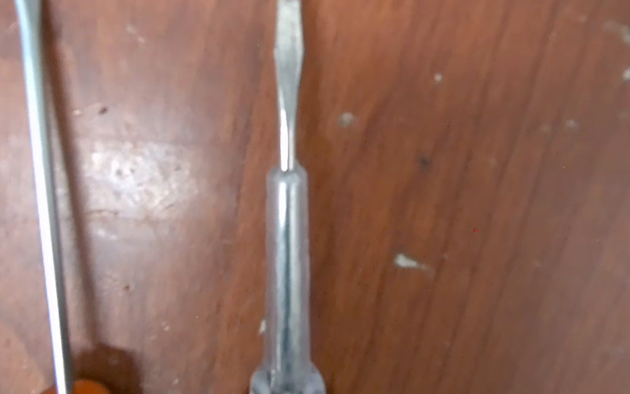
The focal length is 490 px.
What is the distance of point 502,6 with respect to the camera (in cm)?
6.8

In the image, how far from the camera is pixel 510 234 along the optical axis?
81 millimetres

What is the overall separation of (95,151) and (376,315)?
53mm

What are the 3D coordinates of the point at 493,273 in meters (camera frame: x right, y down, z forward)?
(0.030, 0.012, 0.084)

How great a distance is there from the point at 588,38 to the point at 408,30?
0.084 ft

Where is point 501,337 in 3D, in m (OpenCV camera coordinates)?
(0.032, 0.022, 0.088)

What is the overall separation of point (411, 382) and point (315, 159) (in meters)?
0.044

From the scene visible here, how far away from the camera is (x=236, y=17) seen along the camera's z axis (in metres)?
0.069

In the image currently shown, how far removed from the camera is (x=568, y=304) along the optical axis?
8.6 cm

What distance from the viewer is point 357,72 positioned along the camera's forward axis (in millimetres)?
71

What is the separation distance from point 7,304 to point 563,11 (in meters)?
0.101

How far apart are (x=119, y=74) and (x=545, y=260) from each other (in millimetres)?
73

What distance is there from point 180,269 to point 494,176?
2.11 inches

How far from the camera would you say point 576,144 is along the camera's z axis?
2.95 inches

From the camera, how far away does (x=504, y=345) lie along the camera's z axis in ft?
0.292

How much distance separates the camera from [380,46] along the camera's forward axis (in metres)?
0.070

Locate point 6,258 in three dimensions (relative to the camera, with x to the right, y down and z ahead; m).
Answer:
(-0.054, 0.010, 0.084)

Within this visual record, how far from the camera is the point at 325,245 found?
0.082m
